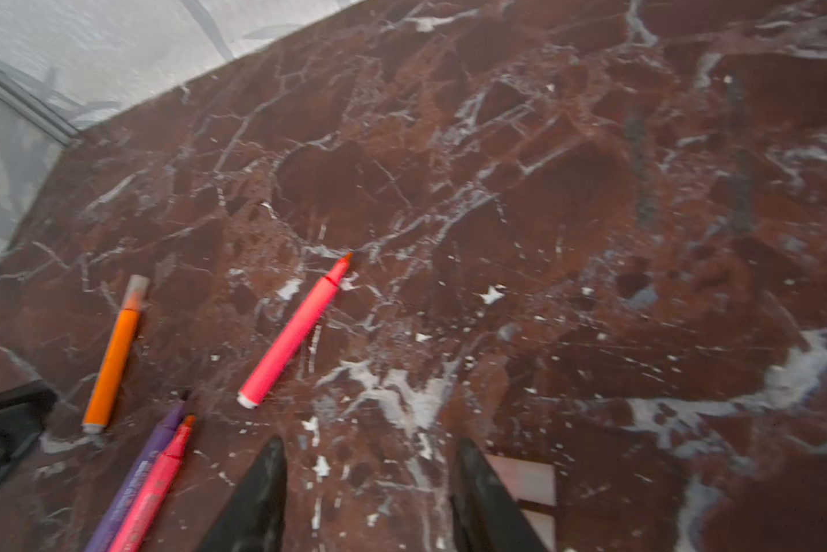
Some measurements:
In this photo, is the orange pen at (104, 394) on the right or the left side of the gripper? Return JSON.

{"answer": "left"}

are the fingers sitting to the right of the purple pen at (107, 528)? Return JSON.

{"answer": true}

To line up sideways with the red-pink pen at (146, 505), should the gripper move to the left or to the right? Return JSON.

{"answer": "left"}

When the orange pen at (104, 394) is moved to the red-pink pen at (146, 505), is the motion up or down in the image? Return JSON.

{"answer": "down"}

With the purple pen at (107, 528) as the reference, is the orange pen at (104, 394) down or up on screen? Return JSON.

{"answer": "up"}

